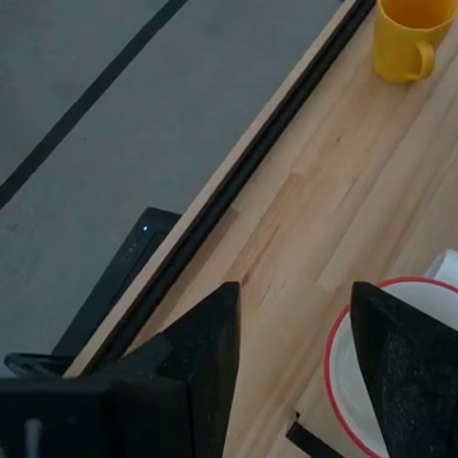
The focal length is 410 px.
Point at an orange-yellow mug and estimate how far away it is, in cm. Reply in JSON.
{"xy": [412, 31], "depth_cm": 42.7}
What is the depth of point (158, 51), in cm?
172.2
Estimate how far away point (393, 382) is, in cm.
8.1
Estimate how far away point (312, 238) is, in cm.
46.9
